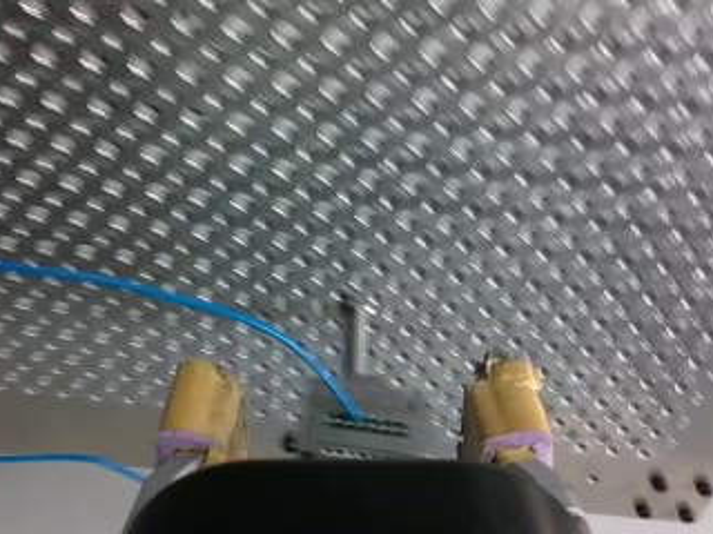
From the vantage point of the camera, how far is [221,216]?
33.0 cm

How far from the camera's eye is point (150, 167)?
0.312m

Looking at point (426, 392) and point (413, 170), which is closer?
point (413, 170)

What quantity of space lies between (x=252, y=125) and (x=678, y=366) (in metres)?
0.266

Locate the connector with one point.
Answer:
[375, 430]

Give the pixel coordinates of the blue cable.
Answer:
(99, 277)

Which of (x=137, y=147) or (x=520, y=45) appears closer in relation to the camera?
(x=520, y=45)

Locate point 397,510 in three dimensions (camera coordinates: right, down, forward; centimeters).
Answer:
(0.5, 2.8, 7.7)

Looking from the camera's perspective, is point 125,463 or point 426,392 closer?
point 426,392

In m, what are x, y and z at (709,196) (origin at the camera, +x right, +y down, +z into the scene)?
(0.162, -0.032, 0.312)

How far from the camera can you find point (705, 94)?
0.284 meters

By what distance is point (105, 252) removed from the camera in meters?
0.342

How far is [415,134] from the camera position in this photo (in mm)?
299

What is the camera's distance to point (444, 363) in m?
0.381

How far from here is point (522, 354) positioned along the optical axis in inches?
14.77

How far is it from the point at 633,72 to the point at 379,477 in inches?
9.88

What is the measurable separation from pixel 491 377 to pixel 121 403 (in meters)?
0.337

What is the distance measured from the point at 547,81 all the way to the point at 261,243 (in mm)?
152

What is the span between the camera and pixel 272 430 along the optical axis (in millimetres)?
421
